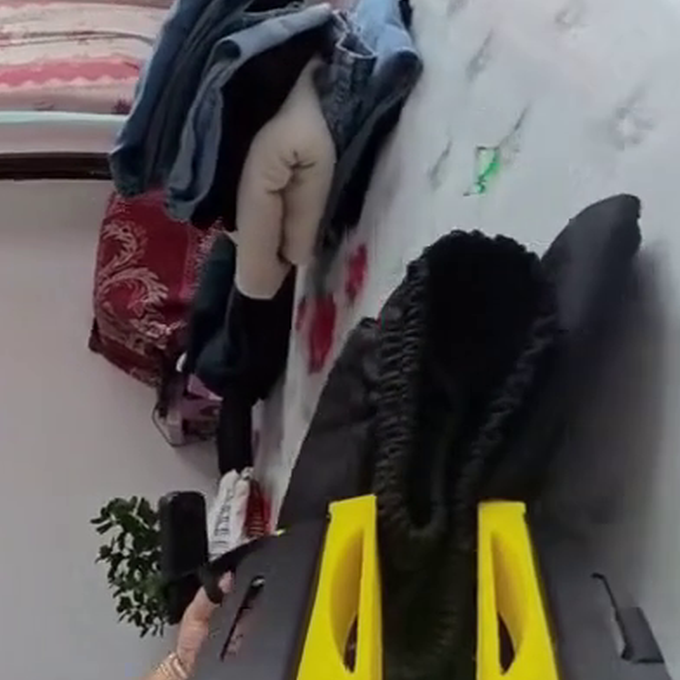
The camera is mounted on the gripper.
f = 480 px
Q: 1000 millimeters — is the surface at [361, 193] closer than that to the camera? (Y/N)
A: Y
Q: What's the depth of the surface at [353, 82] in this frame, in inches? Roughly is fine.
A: 24 inches
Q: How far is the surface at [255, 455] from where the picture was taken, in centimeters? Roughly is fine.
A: 128 centimeters
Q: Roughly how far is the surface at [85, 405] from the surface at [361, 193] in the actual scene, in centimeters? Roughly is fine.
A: 160 centimeters
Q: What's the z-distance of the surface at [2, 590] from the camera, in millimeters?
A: 1392 millimeters
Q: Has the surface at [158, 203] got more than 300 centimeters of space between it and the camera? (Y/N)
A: N
